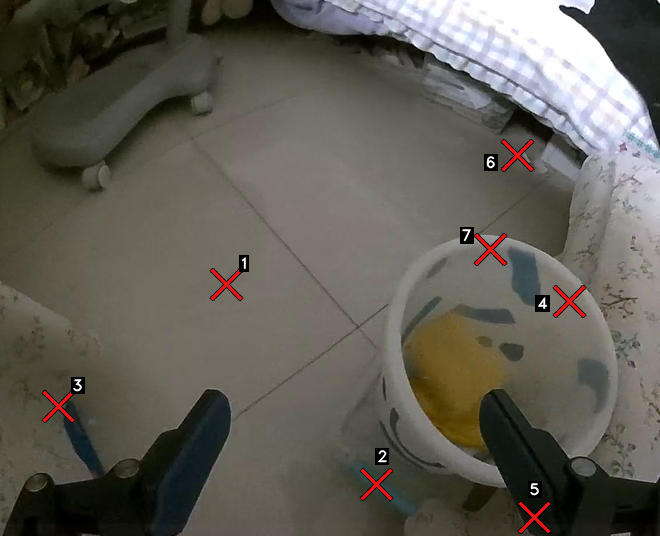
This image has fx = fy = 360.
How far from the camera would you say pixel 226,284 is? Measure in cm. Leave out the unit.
55.2

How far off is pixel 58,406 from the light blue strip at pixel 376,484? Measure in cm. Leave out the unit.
38.5

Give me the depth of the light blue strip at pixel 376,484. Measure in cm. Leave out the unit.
30.4

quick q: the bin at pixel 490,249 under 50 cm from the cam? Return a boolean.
true

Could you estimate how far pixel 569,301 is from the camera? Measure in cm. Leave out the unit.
24.1

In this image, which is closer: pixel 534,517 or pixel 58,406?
pixel 534,517

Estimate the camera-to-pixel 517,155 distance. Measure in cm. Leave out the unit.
80.8

